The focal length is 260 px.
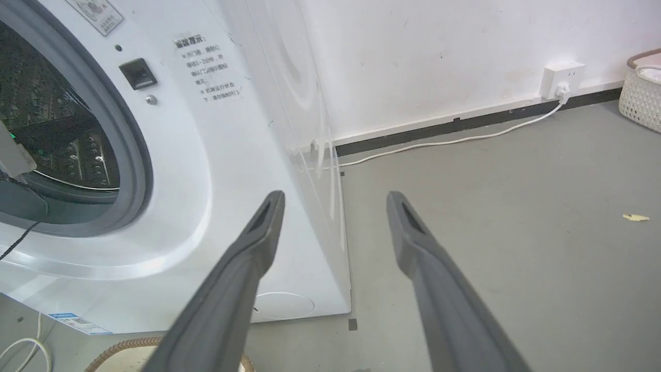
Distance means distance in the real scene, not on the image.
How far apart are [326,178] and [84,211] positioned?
0.36 metres

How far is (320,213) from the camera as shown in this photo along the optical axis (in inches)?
13.44

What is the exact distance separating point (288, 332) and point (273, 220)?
484 mm

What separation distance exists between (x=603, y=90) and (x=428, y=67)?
1.892 feet

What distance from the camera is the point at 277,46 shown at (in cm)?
27.1

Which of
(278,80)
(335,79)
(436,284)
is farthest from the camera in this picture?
(335,79)

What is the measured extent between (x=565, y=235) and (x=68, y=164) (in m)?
0.93

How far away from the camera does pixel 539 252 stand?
481 millimetres

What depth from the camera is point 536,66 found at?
693mm

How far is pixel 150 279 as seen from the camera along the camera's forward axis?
0.37 meters

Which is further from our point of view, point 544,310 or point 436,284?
point 544,310

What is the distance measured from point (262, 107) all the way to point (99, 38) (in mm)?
133

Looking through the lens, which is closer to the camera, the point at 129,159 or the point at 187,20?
the point at 187,20

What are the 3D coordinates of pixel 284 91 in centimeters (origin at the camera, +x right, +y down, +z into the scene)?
(-4.6, -9.7, 26.6)

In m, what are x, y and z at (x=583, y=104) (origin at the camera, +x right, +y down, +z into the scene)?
(0.802, -0.246, 0.755)

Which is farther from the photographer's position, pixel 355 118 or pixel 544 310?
pixel 355 118

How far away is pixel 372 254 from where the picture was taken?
0.57 meters

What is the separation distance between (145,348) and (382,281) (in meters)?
0.42

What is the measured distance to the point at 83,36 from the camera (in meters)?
0.18

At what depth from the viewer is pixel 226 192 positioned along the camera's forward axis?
0.26 metres

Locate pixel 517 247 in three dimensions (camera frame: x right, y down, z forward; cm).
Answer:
(38.2, 13.0, 50.0)

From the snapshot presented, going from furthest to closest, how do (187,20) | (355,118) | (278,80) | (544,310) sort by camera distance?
(355,118), (544,310), (278,80), (187,20)

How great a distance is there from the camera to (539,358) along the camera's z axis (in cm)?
36.5
